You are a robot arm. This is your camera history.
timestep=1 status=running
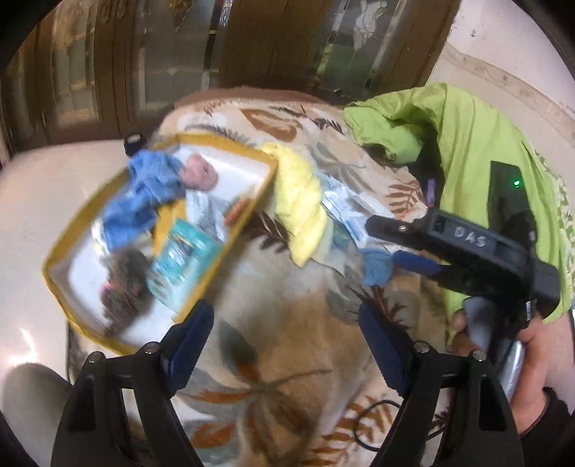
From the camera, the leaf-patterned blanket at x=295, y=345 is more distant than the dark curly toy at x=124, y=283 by 5 centimetres.
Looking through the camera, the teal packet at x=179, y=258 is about 18 centimetres away.
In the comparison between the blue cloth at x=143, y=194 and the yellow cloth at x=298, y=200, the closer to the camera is the blue cloth.
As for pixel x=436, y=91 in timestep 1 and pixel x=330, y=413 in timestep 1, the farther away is pixel x=436, y=91 in timestep 1.
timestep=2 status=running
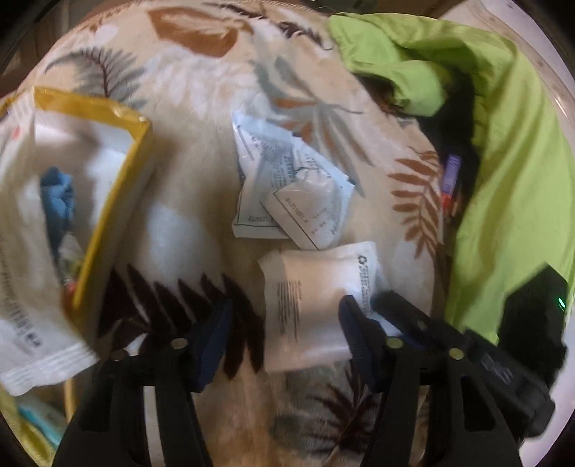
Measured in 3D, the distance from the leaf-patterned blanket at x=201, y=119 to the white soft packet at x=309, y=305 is 14 centimetres.
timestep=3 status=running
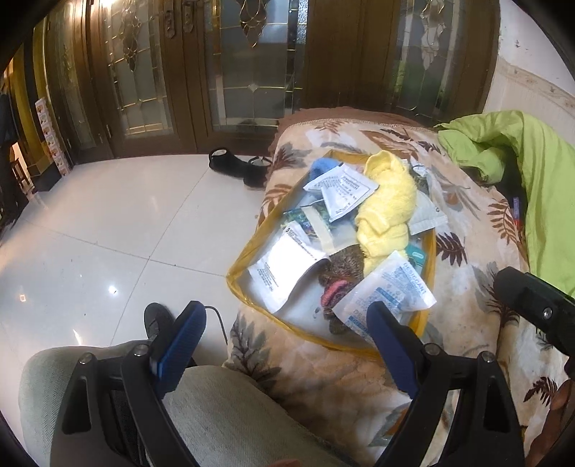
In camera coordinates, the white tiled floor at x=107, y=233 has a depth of 81 centimetres.
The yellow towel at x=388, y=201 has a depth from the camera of 21 centimetres.
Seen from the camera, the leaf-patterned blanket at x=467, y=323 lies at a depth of 20 centimetres.
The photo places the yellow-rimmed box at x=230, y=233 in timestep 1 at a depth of 22 centimetres.
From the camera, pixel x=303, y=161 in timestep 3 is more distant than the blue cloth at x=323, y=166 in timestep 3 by 10 centimetres.
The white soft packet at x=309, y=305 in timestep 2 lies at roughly 13 centimetres from the camera.
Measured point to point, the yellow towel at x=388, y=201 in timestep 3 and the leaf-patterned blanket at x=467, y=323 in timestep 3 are 20 centimetres apart.
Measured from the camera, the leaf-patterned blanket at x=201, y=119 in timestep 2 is 13 centimetres away.
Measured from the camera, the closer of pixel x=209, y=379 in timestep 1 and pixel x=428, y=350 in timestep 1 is pixel x=428, y=350 in timestep 1.
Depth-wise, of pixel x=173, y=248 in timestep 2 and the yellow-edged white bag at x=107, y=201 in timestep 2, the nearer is the yellow-edged white bag at x=107, y=201 in timestep 2.
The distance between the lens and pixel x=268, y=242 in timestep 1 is 27 centimetres.
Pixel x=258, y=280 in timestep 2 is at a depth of 13 centimetres.
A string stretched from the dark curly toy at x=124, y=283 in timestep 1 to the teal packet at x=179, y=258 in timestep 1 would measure 6 centimetres.
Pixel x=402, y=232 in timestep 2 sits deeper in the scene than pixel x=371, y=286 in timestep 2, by 6 centimetres.
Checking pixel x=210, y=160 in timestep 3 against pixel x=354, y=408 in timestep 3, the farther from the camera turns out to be pixel x=210, y=160 in timestep 3.
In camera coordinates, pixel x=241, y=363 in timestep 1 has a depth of 18 centimetres.
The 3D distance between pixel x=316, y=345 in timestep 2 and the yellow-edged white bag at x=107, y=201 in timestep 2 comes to 14 centimetres.
